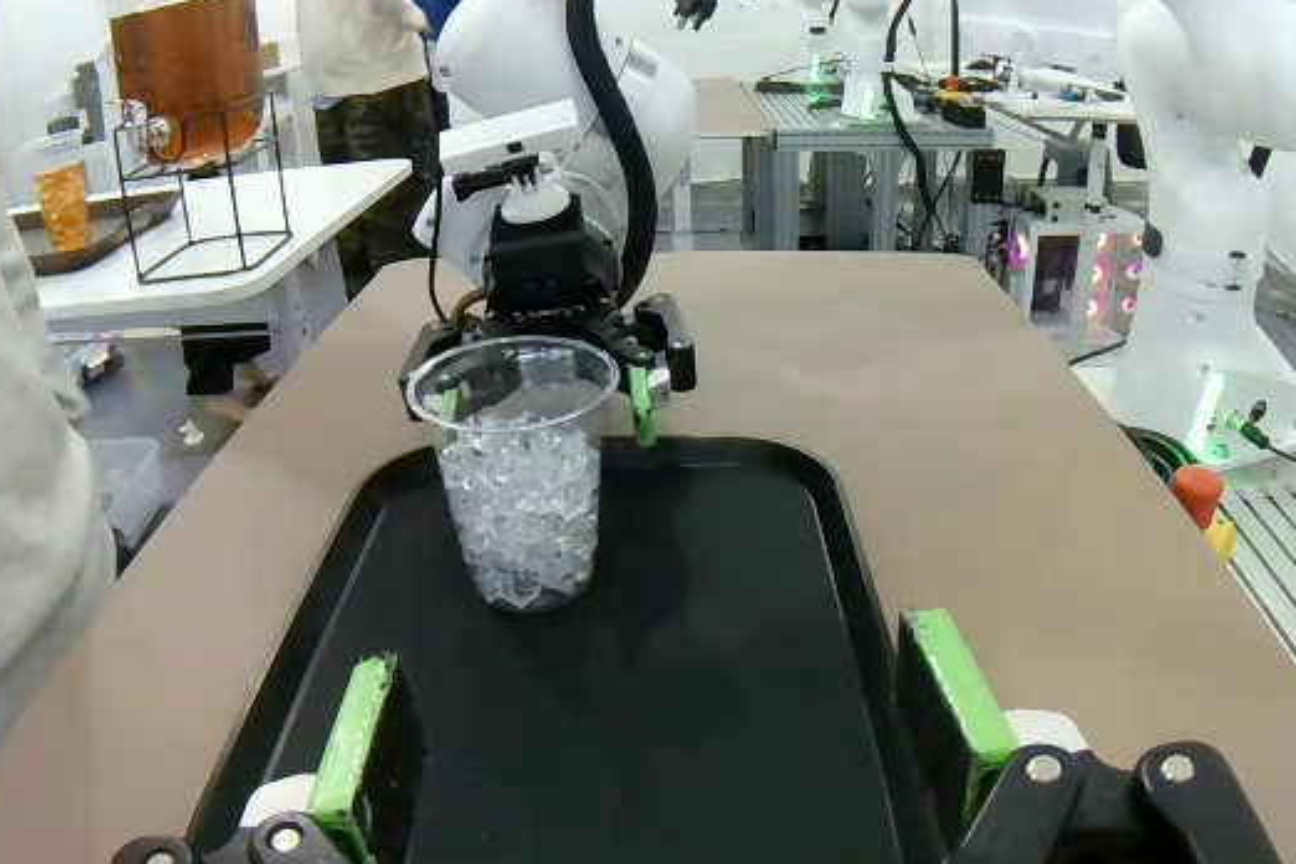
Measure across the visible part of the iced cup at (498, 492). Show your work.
True span ≈ 12.6 cm
Edges: (484, 599), (519, 338)
Span in pixels = √((519 - 484)² + (599 - 338)²) = 263 px
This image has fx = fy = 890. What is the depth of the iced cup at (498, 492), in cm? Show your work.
Depth = focal length · true span / span in pixels = 890 · 12.6 / 263 = 42.6 cm
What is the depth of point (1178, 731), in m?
0.32
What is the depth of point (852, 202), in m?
2.74
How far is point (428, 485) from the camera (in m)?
0.50
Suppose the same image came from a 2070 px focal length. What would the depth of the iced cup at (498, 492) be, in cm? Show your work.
Depth = focal length · true span / span in pixels = 2070 · 12.6 / 263 = 99.2 cm
